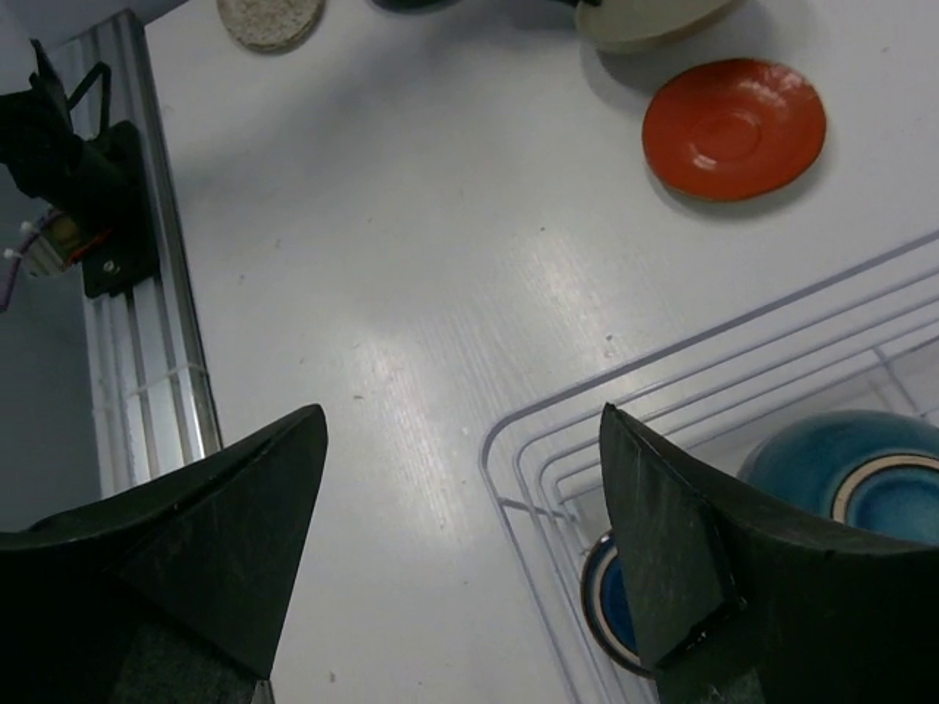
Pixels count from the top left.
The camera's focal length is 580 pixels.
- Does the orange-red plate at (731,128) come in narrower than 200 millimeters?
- Yes
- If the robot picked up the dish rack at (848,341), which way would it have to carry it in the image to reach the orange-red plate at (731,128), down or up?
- Up
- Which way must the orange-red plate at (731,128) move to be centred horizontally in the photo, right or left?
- Left
